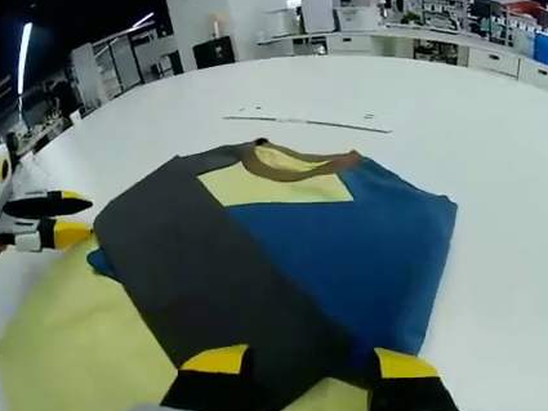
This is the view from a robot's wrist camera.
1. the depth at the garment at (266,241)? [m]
0.203
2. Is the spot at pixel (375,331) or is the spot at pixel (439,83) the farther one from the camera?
spot at pixel (439,83)
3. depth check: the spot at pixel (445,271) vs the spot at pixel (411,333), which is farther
spot at pixel (445,271)
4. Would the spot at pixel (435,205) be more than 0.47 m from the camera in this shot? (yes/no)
no
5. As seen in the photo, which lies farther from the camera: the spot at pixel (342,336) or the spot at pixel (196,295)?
spot at pixel (196,295)
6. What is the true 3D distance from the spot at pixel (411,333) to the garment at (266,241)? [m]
0.122
